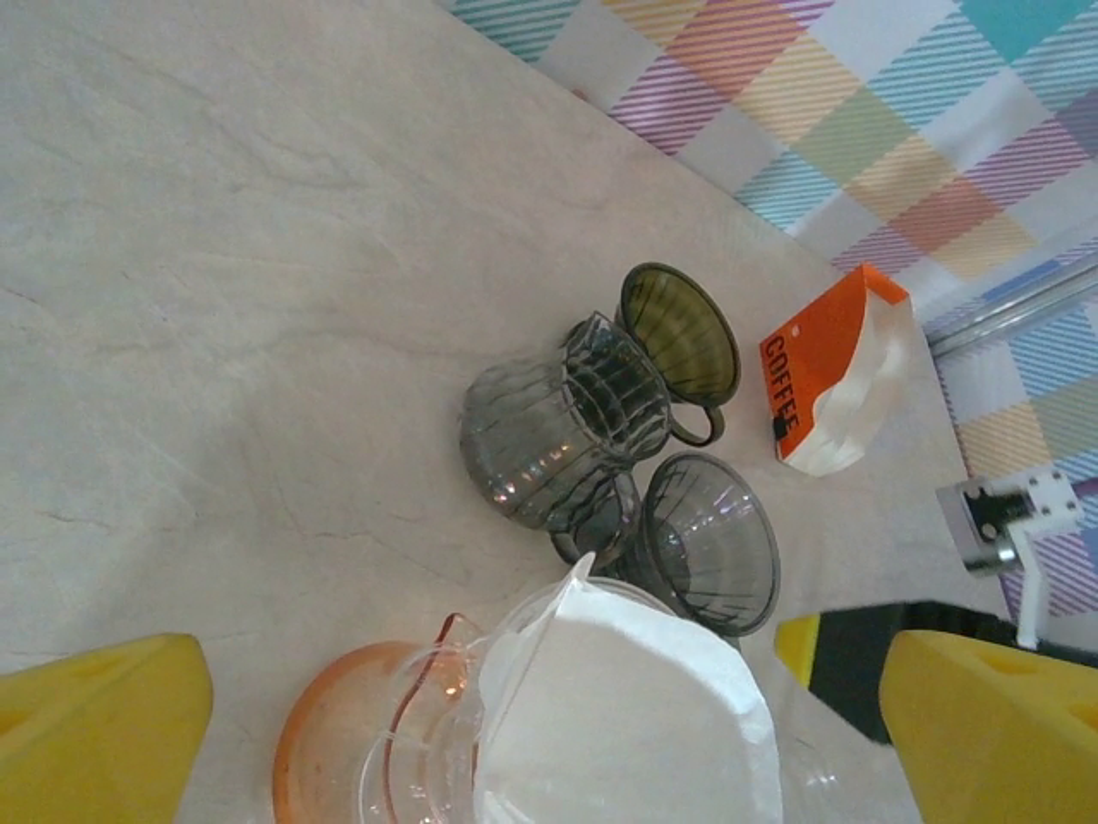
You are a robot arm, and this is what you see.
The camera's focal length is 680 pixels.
If the orange pack and the orange dripper were slid sideways until both sat on one line of sight from the camera, which would block the view of the other, the orange pack or the orange dripper?
Answer: The orange dripper.
Scanning upward from the bottom edge of the image, which of the orange pack or the orange dripper do you hit first?
Answer: The orange dripper.
Taking horizontal pixel position as a number rising toward the right, does the orange dripper score lower than the orange pack?
Answer: Yes.
Using screen coordinates where y increases downward, is the dy needed to move a cursor from the orange pack to the orange dripper negative or positive?
Answer: Positive.
If a tape measure were stretched from the orange dripper to the orange pack, which way would it unroll in the image, left or right?
Answer: Right.
Were the two exactly the same model, which would appear tinier in this gripper's view, the orange dripper or the orange pack?
Answer: The orange pack.
